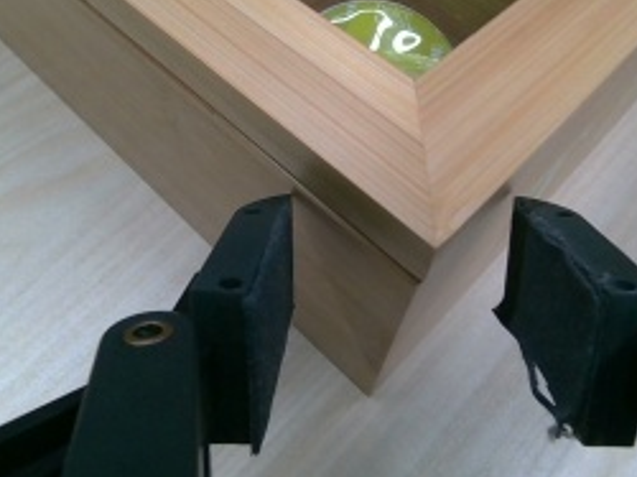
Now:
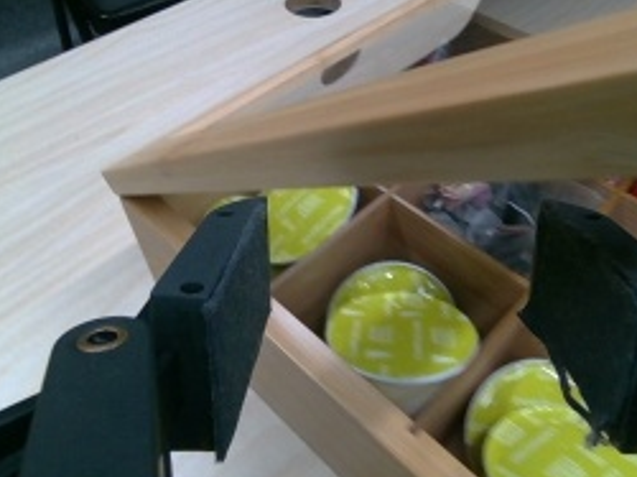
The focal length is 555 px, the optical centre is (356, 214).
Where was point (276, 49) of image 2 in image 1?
out of view
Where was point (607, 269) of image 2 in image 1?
on the gripper
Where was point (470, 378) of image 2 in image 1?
hidden
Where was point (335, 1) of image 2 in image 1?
out of view
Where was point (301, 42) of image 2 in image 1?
out of view
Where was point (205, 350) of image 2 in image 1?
on the gripper
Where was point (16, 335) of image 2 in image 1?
out of view
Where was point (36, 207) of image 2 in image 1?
out of view
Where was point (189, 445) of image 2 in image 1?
on the gripper
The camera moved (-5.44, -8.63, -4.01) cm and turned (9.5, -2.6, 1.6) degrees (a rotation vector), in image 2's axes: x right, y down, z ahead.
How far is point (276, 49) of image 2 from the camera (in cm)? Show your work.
In image 1: out of view, so can't triangulate
Depth by eye ≈ 43.7 cm
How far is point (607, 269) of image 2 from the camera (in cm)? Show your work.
In image 1: it moves with the camera, so can't triangulate
Depth by eye ≈ 7.8 cm
